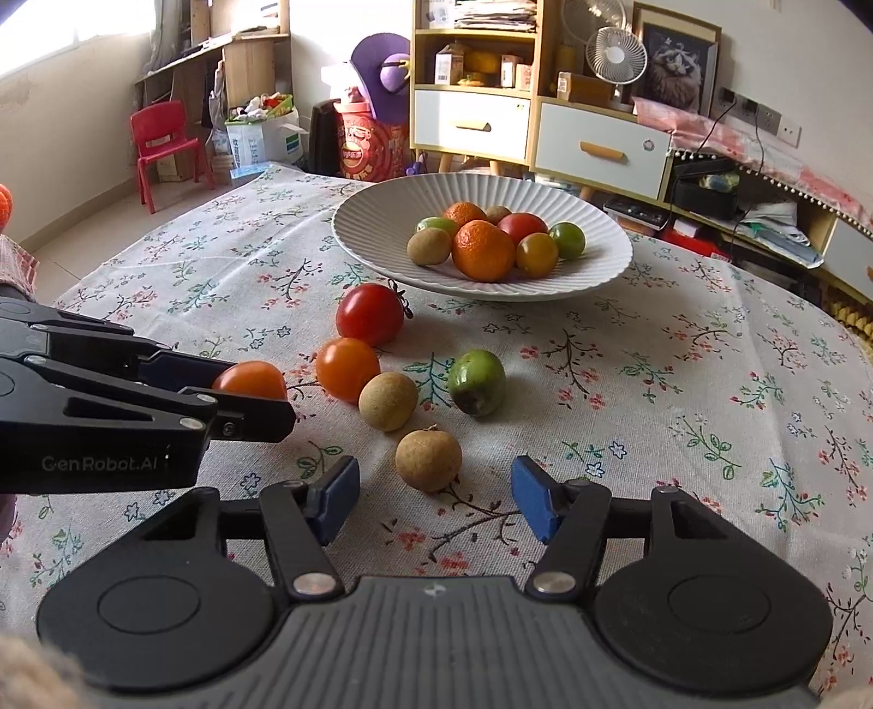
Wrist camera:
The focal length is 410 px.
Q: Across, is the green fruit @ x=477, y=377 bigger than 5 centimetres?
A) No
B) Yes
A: A
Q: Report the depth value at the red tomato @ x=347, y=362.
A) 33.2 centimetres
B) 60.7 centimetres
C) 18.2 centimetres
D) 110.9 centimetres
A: C
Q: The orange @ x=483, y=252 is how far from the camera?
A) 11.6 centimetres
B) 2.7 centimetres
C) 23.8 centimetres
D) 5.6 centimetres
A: C
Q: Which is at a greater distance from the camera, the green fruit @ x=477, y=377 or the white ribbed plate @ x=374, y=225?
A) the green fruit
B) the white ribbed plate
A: B
